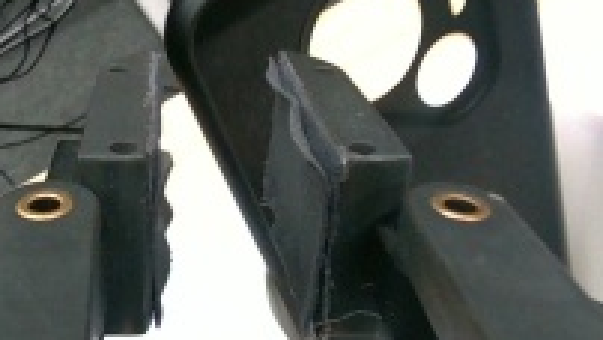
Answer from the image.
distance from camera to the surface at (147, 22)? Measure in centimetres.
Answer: 154.6 centimetres
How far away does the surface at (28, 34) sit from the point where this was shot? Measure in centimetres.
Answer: 161.9 centimetres
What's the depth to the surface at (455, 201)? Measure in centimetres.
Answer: 8.0 centimetres
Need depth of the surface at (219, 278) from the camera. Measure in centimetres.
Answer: 26.8 centimetres
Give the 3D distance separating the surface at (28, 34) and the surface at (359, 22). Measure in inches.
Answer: 58.1 inches
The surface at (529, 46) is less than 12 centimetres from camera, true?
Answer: No
